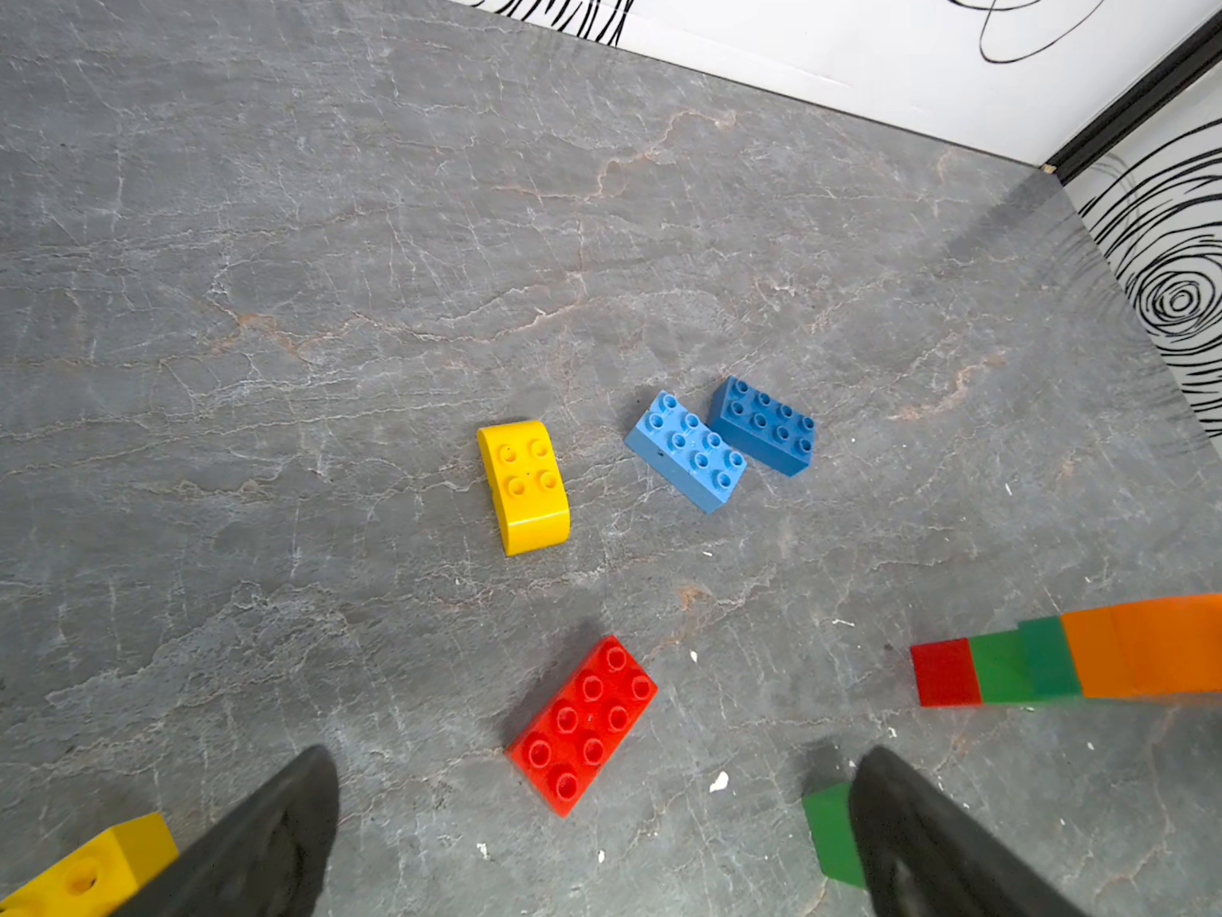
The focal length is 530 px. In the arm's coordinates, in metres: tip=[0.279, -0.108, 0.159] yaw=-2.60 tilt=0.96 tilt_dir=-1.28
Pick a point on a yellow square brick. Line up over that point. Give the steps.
Yellow square brick: pixel (516, 444)
Going straight down, the gripper lands at: (478, 747)
Offset right in the image: about 0.004 m
Offset up in the image: about 0.126 m
Image right, in the arm's axes = (cos(yaw), sin(yaw)) = (cos(-2.60), sin(-2.60)) = (-0.857, -0.516)
Image up, in the arm's axes = (-sin(yaw), cos(yaw)) = (0.516, -0.857)
Move = offset right * image right + offset up * image up = 0.004 * (-0.857, -0.516) + 0.126 * (0.516, -0.857) = (0.062, -0.110) m
New position = tip + move = (0.279, -0.108) + (0.062, -0.110) = (0.341, -0.218) m
Distance to move = sqrt(0.062^2 + (-0.110)^2) = 0.126 m
Lined up to begin with (within 0.02 m)? 0.126 >= 0.02, so no
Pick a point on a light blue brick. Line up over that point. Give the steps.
Light blue brick: pixel (670, 438)
Going straight down, the gripper lands at: (478, 747)
Offset right in the image: about 0.090 m
Offset up in the image: about 0.143 m
Image right, in the arm's axes = (cos(yaw), sin(yaw)) = (cos(-2.60), sin(-2.60)) = (-0.857, -0.516)
Image up, in the arm's axes = (-sin(yaw), cos(yaw)) = (0.516, -0.857)
Move = offset right * image right + offset up * image up = 0.090 * (-0.857, -0.516) + 0.143 * (0.516, -0.857) = (-0.003, -0.169) m
New position = tip + move = (0.279, -0.108) + (-0.003, -0.169) = (0.276, -0.277) m
Distance to move = sqrt((-0.003)^2 + (-0.169)^2) = 0.169 m
Lined up to begin with (within 0.02 m)? 0.169 >= 0.02, so no
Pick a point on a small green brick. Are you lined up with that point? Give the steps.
Small green brick: pixel (824, 806)
Going straight down, the gripper lands at: (478, 747)
Offset right in the image: about 0.164 m
Offset up in the image: about -0.025 m
Image right, in the arm's axes = (cos(yaw), sin(yaw)) = (cos(-2.60), sin(-2.60)) = (-0.857, -0.516)
Image up, in the arm's axes = (-sin(yaw), cos(yaw)) = (0.516, -0.857)
Move = offset right * image right + offset up * image up = 0.164 * (-0.857, -0.516) + (-0.025) * (0.516, -0.857) = (-0.153, -0.063) m
New position = tip + move = (0.279, -0.108) + (-0.153, -0.063) = (0.126, -0.171) m
Distance to move = sqrt((-0.153)^2 + (-0.063)^2) = 0.165 m
Lined up (within 0.02 m)? 0.165 >= 0.02, so no
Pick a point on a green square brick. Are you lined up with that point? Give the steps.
Green square brick: pixel (1047, 653)
Going straight down, the gripper lands at: (478, 747)
Offset right in the image: about 0.241 m
Offset up in the image: about 0.035 m
Image right, in the arm's axes = (cos(yaw), sin(yaw)) = (cos(-2.60), sin(-2.60)) = (-0.857, -0.516)
Image up, in the arm's axes = (-sin(yaw), cos(yaw)) = (0.516, -0.857)
Move = offset right * image right + offset up * image up = 0.241 * (-0.857, -0.516) + 0.035 * (0.516, -0.857) = (-0.188, -0.154) m
New position = tip + move = (0.279, -0.108) + (-0.188, -0.154) = (0.091, -0.262) m
Distance to move = sqrt((-0.188)^2 + (-0.154)^2) = 0.243 m
Lined up (within 0.02 m)? 0.243 >= 0.02, so no
